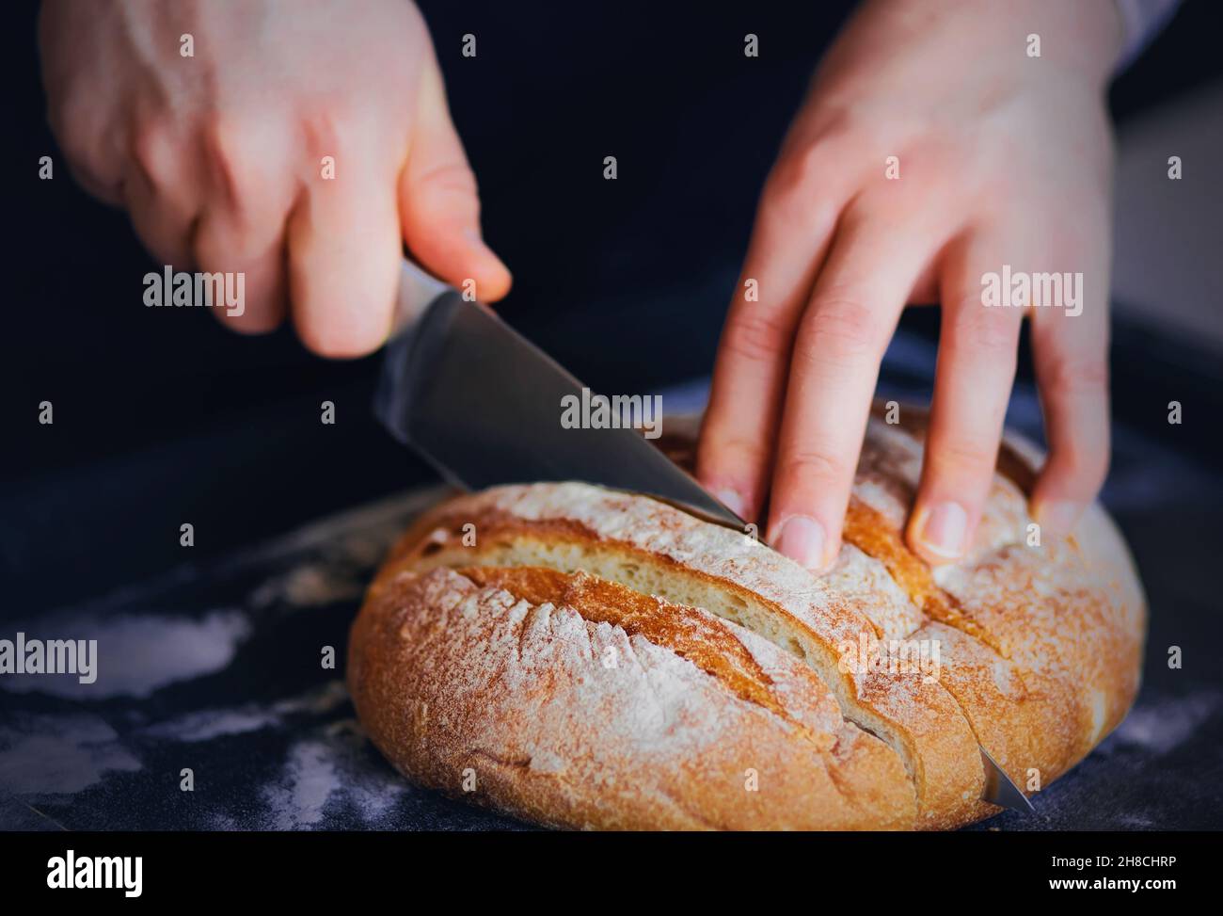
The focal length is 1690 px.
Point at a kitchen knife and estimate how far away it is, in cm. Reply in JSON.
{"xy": [521, 426], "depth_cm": 49.6}
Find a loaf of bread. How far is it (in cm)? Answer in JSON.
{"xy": [740, 656], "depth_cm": 43.4}
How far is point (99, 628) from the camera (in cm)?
53.3
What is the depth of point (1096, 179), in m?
0.51
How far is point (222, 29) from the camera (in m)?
0.46
